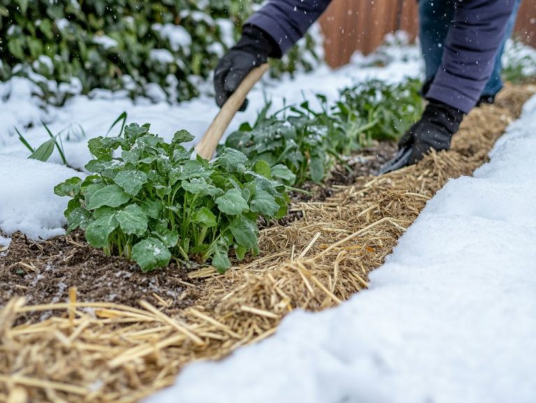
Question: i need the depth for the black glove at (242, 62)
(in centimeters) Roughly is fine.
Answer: 149cm

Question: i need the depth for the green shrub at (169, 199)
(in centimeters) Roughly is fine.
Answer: 114cm

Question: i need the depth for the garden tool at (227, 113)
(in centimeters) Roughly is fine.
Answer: 142cm

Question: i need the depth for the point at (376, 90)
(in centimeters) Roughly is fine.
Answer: 196cm

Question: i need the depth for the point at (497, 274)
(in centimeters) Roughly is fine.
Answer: 103cm

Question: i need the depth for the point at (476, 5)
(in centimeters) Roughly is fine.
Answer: 147cm

